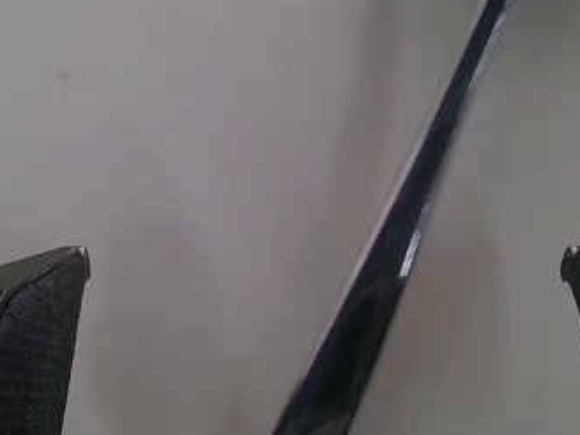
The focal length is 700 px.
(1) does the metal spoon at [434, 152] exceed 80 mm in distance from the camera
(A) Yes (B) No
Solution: A
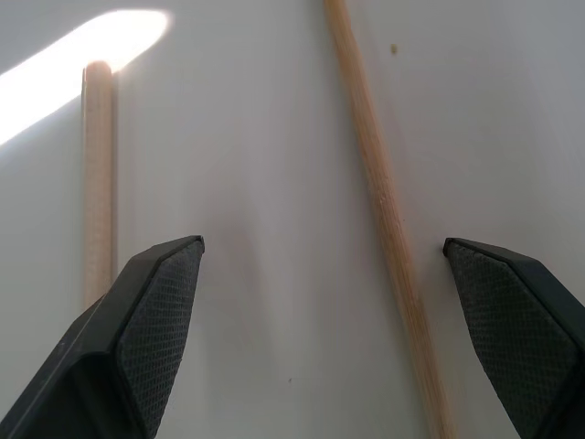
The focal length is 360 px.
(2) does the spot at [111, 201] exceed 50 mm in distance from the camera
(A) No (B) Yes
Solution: B
